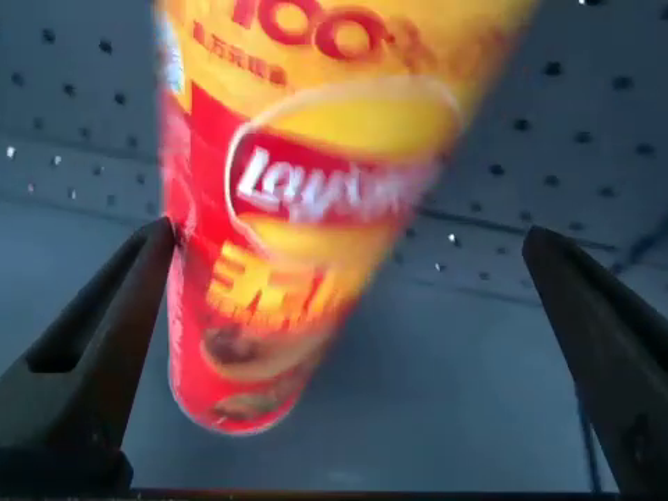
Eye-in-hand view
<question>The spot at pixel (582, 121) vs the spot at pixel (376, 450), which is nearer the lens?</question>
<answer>The spot at pixel (582, 121)</answer>
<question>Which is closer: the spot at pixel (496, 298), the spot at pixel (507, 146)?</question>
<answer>The spot at pixel (507, 146)</answer>
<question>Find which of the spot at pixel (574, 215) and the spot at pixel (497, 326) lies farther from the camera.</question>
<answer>The spot at pixel (497, 326)</answer>
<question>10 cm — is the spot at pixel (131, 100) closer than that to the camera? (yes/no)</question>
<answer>No</answer>
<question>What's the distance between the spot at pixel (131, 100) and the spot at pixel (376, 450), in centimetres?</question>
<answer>21.2 cm</answer>
